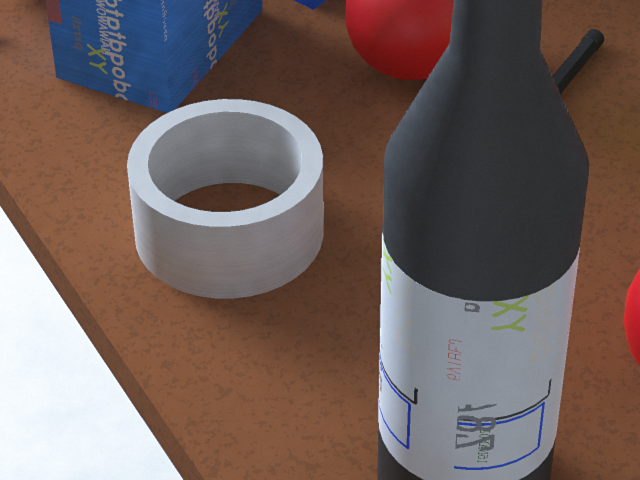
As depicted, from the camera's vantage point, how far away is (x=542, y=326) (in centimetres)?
67.5

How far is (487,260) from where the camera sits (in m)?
0.641

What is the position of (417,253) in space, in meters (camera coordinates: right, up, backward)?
(0.036, -0.005, -0.653)

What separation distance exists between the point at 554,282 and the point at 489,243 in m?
0.041

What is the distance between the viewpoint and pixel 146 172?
0.866 m

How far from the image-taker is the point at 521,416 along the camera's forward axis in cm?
70.5

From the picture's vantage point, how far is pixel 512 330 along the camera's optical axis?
0.668 m

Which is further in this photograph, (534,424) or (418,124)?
(534,424)

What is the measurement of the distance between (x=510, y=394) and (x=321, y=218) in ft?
0.717

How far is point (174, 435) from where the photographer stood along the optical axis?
808 mm

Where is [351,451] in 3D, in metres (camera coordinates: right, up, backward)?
(0.014, -0.095, -0.798)

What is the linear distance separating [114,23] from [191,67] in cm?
5.4

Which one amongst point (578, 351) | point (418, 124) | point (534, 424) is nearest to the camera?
point (418, 124)

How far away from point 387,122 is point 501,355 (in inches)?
12.31

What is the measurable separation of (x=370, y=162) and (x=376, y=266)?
0.261ft

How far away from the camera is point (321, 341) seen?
84.8 cm

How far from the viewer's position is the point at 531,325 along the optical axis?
26.38 inches

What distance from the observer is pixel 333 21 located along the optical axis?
1036mm

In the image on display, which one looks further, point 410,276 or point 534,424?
point 534,424

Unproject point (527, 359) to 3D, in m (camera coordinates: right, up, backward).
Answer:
(0.080, -0.046, -0.683)

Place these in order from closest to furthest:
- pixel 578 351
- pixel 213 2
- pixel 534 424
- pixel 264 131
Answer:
pixel 534 424
pixel 578 351
pixel 264 131
pixel 213 2

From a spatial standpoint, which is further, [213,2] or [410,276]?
[213,2]

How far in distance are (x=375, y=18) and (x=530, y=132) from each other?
34.4 cm
